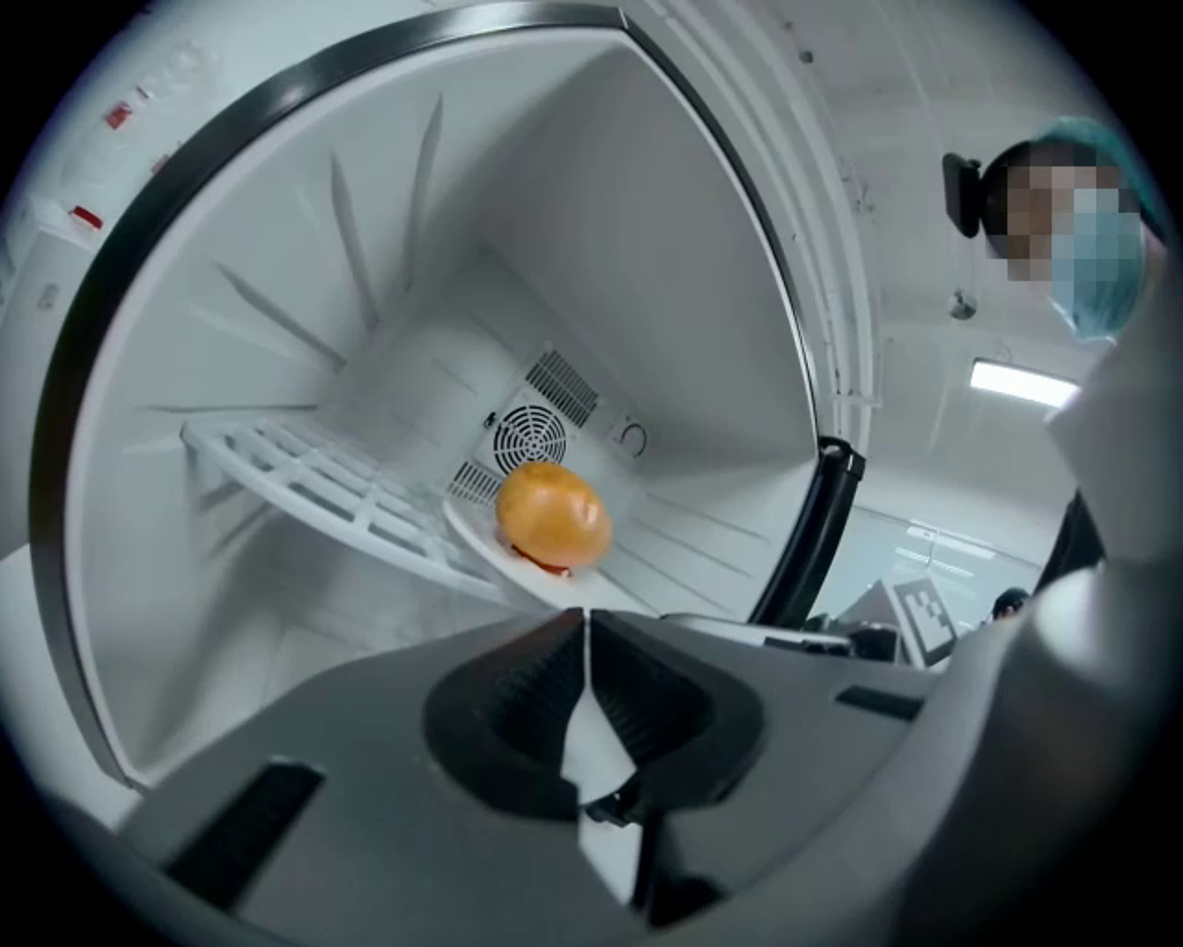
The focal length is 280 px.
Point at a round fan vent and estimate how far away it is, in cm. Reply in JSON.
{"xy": [527, 431], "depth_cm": 28.3}
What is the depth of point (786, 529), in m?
0.242
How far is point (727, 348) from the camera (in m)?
0.208
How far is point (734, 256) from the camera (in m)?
0.137
